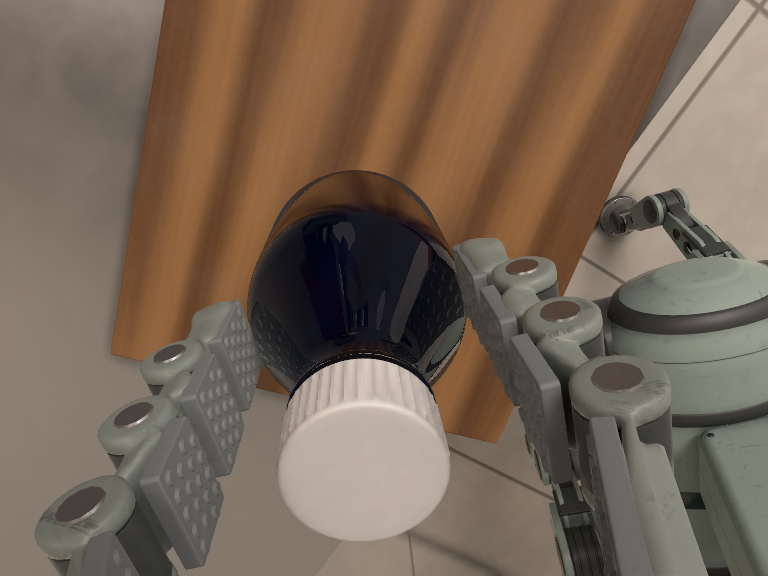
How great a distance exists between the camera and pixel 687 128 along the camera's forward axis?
1.238 metres

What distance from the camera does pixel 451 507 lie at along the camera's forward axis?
5.214 feet

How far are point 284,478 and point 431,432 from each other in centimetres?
2.8

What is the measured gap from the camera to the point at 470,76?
306mm

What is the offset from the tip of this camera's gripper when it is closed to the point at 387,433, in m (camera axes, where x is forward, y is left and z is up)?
(-0.048, -0.008, -0.013)

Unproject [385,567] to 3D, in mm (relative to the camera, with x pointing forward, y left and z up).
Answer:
(1457, -4, -709)

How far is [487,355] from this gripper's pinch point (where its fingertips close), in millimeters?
234

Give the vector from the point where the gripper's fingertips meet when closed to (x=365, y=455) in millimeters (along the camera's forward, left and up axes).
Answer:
(-47, -4, -18)

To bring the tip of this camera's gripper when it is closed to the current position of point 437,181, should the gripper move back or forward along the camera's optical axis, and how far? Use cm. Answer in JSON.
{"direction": "forward", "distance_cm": 17.7}

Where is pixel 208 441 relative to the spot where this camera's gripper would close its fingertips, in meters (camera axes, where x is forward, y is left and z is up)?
(-0.026, 0.030, -0.021)

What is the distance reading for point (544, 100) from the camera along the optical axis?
31.2 cm

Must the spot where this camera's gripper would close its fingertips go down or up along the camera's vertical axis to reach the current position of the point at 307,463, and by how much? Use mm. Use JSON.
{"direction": "down", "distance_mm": 19}

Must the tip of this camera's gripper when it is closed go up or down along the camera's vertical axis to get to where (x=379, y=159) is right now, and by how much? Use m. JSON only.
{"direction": "up", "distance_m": 0.084}

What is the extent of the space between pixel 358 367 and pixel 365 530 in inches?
1.21

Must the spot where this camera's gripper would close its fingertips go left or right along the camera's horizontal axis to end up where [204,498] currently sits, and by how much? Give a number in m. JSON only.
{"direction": "left", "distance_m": 0.028}

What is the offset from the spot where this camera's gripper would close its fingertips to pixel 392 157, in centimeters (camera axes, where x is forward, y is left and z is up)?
(17.1, -1.2, 8.5)

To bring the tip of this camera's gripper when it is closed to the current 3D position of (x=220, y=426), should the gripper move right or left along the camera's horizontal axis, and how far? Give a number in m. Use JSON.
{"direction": "left", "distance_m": 0.029}

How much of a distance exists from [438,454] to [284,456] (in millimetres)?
27

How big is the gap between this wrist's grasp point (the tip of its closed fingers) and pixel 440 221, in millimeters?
197

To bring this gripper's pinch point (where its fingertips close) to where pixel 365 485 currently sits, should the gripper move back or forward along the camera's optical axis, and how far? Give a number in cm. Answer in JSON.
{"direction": "back", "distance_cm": 4.4}
